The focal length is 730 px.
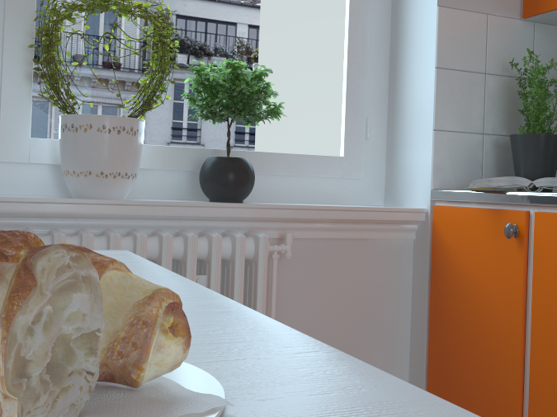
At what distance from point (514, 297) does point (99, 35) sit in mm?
1309

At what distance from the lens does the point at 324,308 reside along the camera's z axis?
7.01 ft

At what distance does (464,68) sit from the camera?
219 cm

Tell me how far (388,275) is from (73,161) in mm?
980

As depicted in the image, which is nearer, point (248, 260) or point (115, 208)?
point (115, 208)

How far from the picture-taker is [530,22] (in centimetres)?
228

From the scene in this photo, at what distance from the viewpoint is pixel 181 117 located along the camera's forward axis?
6.97 feet

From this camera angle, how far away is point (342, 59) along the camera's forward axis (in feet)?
7.60

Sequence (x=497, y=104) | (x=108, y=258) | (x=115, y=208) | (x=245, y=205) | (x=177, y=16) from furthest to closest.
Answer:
(x=497, y=104) > (x=177, y=16) > (x=245, y=205) > (x=115, y=208) > (x=108, y=258)

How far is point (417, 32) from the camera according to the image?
7.37 feet

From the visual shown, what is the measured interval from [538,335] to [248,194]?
32.9 inches

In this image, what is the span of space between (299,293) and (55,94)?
86 centimetres

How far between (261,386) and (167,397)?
0.04m

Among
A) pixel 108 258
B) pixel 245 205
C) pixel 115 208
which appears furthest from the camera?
pixel 245 205

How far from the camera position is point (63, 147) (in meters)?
1.85

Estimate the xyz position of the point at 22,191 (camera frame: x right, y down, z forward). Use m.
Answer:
(-0.68, -0.05, 1.98)

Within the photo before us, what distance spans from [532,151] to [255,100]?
80cm

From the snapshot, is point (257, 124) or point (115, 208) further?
point (257, 124)

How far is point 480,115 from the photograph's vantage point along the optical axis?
2.22 m

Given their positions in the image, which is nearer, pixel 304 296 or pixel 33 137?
pixel 33 137

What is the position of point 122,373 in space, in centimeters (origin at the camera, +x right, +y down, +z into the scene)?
(-6, 6, 27)

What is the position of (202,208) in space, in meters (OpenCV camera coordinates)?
(-0.20, 0.00, 1.92)

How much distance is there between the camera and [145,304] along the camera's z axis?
0.88 ft
